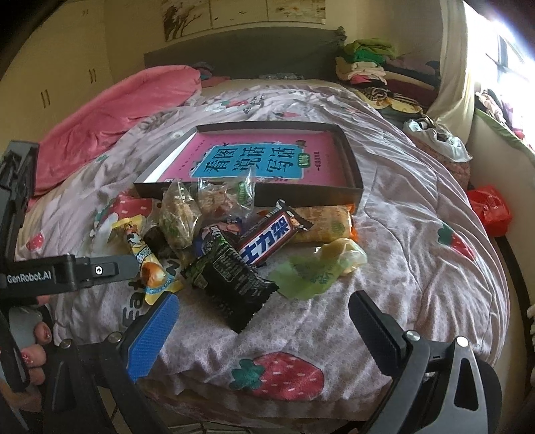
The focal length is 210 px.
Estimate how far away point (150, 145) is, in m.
0.375
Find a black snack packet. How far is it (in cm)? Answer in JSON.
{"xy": [231, 282], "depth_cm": 15.1}
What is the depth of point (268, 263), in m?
0.191
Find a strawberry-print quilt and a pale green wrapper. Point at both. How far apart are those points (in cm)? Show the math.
Strawberry-print quilt: at (418, 240), depth: about 18.8 cm
Pale green wrapper: at (318, 267), depth: about 17.1 cm
Offset across the image: about 13.2 cm
Depth offset = 18.8 - 17.1 = 1.7 cm
Distance = sqrt(offset across the image^2 + depth offset^2) = sqrt(13.2^2 + 1.7^2) = 13.3 cm
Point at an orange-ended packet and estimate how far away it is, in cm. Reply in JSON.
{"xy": [321, 227], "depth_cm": 19.3}
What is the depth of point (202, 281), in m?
0.157
